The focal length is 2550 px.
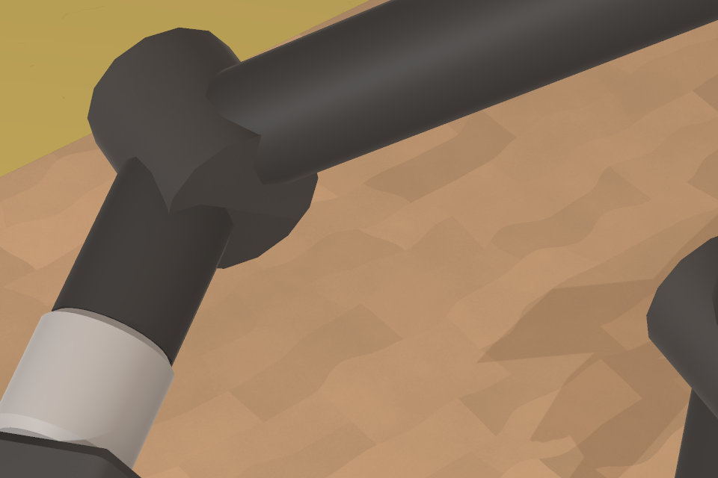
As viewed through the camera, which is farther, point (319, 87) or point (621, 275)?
point (621, 275)

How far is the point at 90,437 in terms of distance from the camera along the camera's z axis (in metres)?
0.74

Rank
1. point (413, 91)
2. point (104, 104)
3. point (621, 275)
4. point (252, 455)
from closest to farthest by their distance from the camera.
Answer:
1. point (413, 91)
2. point (104, 104)
3. point (252, 455)
4. point (621, 275)

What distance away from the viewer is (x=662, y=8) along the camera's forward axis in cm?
70.7

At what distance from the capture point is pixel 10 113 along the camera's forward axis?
87.49 inches

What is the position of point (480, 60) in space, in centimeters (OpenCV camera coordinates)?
(3.5, -5.1, 73.1)

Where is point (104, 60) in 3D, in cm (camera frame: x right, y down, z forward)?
(-22.7, -15.9, 227.8)

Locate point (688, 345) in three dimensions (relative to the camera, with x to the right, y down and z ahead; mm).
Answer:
(104, 34, 803)

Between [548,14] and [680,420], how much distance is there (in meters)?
0.30

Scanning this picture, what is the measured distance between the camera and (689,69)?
1.13 metres

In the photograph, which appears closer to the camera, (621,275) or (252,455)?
(252,455)

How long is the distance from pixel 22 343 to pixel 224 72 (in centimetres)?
24.7

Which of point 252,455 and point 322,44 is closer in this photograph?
point 322,44

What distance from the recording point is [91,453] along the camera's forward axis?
2.376ft

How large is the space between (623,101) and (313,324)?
19.3 centimetres

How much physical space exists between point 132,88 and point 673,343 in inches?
7.43

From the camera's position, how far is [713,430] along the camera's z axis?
81.9 centimetres

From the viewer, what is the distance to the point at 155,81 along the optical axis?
785mm

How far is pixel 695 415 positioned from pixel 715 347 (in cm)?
4.0

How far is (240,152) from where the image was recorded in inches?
30.17

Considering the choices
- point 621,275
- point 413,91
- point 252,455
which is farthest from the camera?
point 621,275

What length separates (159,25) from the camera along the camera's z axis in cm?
231.6
